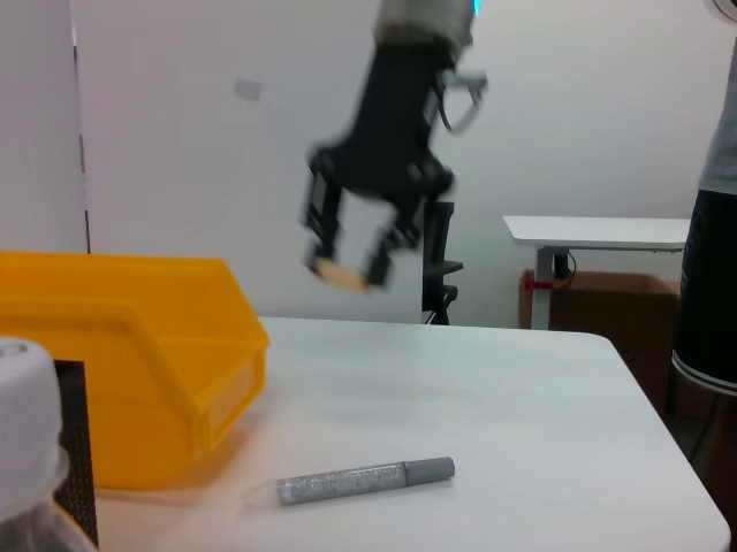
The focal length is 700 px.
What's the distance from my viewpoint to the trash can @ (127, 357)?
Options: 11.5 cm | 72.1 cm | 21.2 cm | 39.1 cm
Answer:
39.1 cm
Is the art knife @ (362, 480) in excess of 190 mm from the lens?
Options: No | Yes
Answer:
Yes
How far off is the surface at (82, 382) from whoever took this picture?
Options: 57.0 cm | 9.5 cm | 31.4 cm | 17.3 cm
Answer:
31.4 cm
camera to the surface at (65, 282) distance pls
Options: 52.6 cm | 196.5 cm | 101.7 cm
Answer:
52.6 cm
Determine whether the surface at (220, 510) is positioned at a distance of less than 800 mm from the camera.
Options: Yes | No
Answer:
Yes
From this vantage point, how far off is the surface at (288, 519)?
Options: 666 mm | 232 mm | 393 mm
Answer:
393 mm
